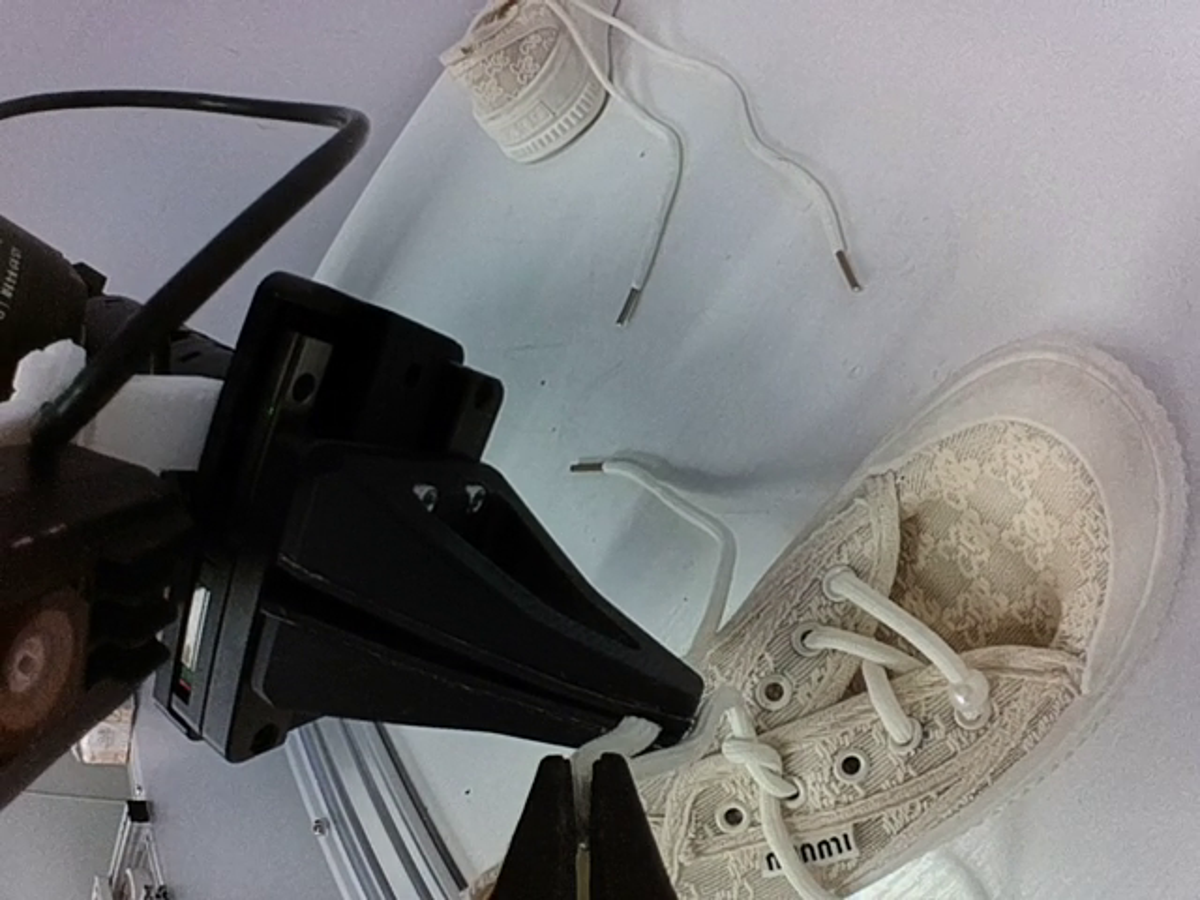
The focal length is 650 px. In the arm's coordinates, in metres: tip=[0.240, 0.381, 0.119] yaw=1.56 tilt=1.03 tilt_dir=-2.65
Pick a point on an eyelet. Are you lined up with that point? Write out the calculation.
Eyelet: at (852, 767)
Where the gripper would land if lowered vertically: (755, 746)
Gap right in the image ≈ 0.019 m
Gap up in the image ≈ -0.008 m
Image right, in the arm's axes = (cos(yaw), sin(yaw)) = (cos(1.56), sin(1.56)) = (0.011, 1.000)
Image up, in the arm's axes = (-sin(yaw), cos(yaw)) = (-1.000, 0.011)
Move = gap right × image right + gap up × image up = 0.019 × (0.011, 1.000) + (-0.008) × (-1.000, 0.011) = (0.008, 0.019) m
Goal = tip + move = (0.240, 0.381) + (0.008, 0.019) = (0.248, 0.400) m
Distance to move = √(0.008² + 0.019²) = 0.021 m
Lined up (within 0.02 m)? 0.021 ≥ 0.02, so no
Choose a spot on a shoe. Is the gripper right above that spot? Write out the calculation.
Shoe: at (930, 647)
Where the gripper would land if lowered vertically: (755, 746)
Gap right in the image ≈ 0.042 m
Gap up in the image ≈ 0.018 m
Image right, in the arm's axes = (cos(yaw), sin(yaw)) = (cos(1.56), sin(1.56)) = (0.011, 1.000)
Image up, in the arm's axes = (-sin(yaw), cos(yaw)) = (-1.000, 0.011)
Move = gap right × image right + gap up × image up = 0.042 × (0.011, 1.000) + 0.018 × (-1.000, 0.011) = (-0.018, 0.042) m
Goal = tip + move = (0.240, 0.381) + (-0.018, 0.042) = (0.222, 0.423) m
Distance to move = √((-0.018)² + 0.042²) = 0.046 m
Lined up (within 0.02 m)? 0.046 ≥ 0.02, so no
